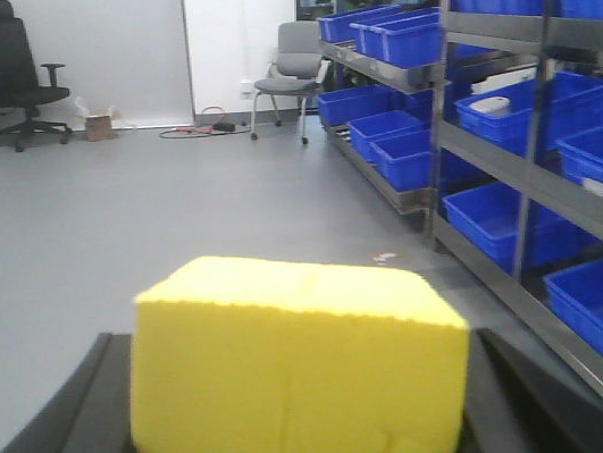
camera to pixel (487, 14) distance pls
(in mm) 1769 mm.
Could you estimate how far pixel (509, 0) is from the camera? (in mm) 1646 mm.
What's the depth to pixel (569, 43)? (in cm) 139.0 cm.
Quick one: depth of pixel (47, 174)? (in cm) 355.8 cm.
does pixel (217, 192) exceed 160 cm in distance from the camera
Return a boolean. True
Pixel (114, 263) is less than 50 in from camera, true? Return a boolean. False
